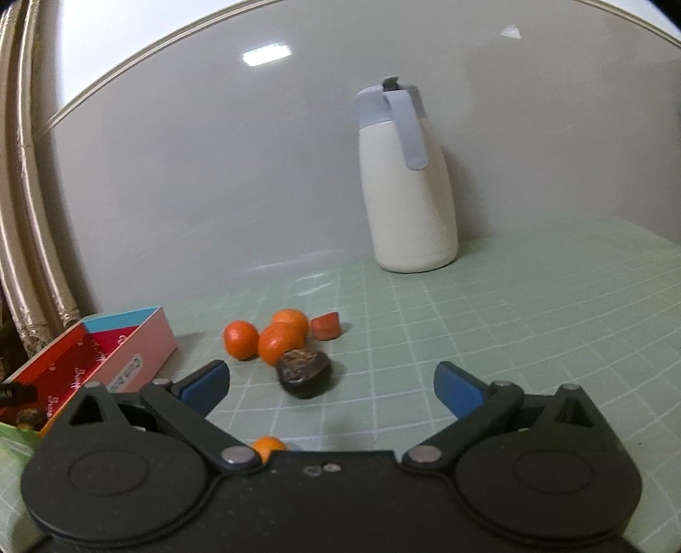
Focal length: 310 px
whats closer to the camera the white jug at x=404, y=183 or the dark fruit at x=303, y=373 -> dark fruit
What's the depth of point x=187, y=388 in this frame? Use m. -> 0.096
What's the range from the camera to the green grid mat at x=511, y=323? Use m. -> 0.261
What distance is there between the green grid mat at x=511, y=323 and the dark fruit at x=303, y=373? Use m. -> 0.193
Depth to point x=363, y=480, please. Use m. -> 0.050
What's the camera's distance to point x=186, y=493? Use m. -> 0.042
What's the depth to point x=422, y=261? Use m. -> 0.416
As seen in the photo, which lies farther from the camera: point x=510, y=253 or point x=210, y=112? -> point x=210, y=112
